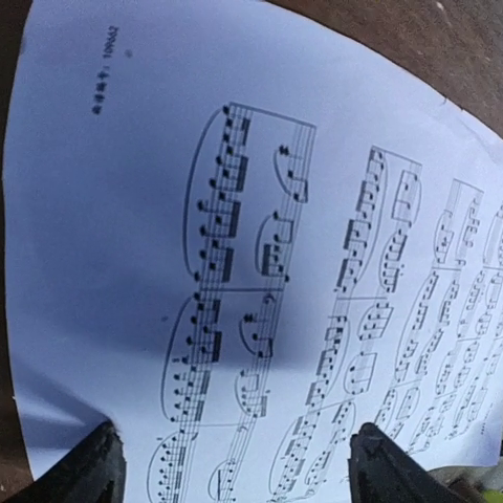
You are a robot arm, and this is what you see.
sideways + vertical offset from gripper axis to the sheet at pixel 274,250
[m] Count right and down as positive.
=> (+0.010, -0.051)
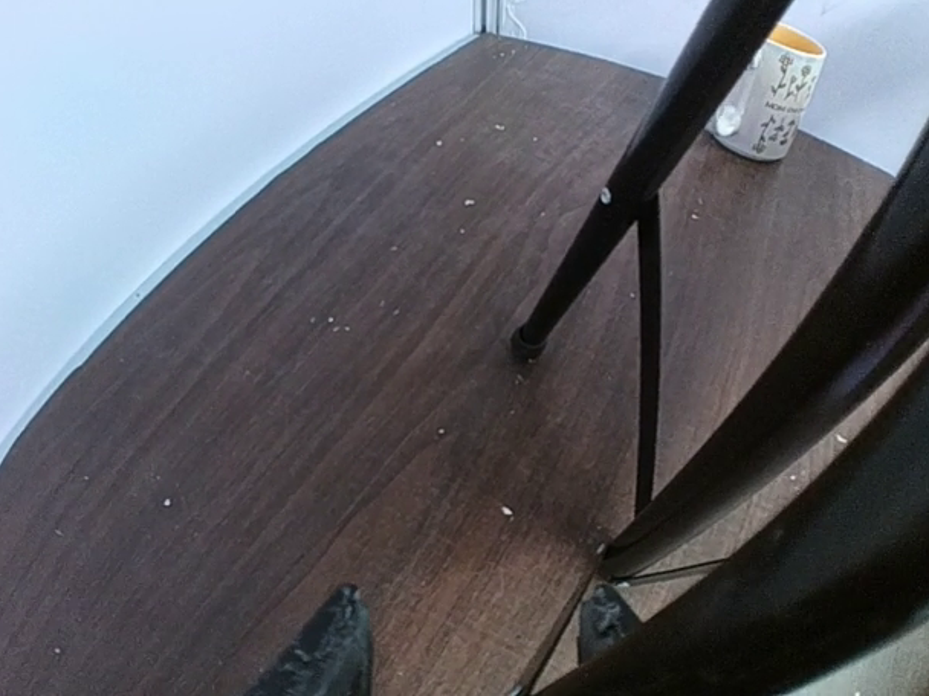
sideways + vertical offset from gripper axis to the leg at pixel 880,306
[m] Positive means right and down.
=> (+0.058, -0.068)
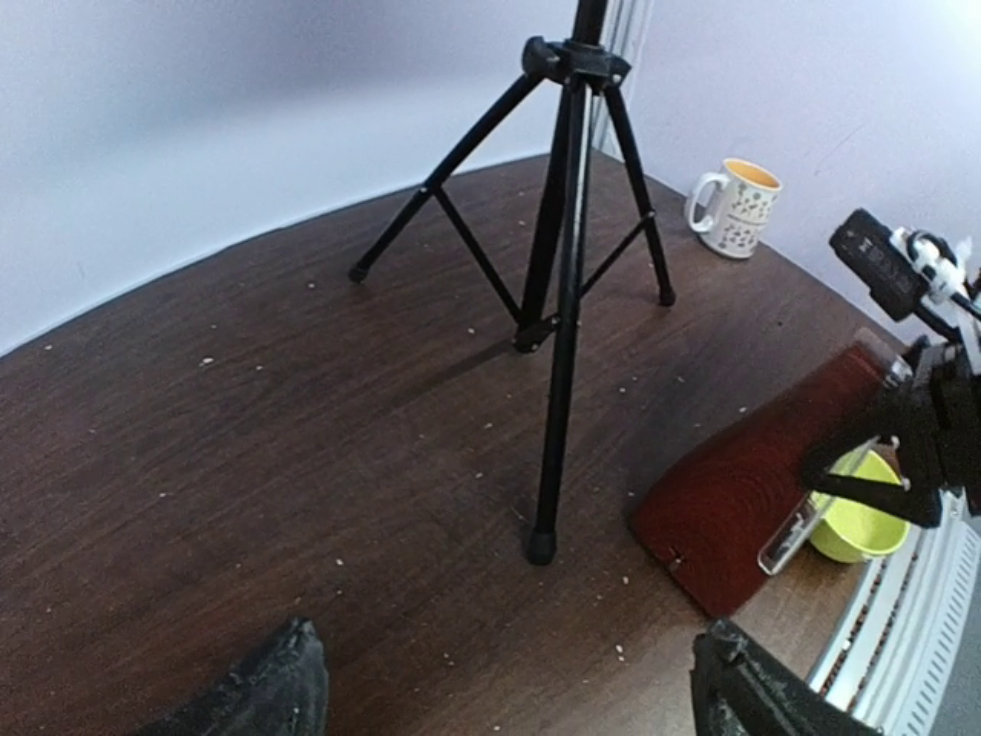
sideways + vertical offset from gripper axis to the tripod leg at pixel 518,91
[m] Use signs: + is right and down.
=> (+0.006, -0.138)
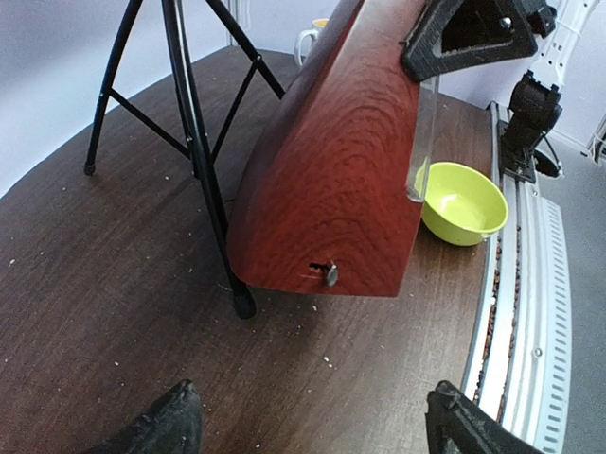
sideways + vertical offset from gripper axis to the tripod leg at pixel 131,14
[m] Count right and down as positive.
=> (-0.176, -0.190)
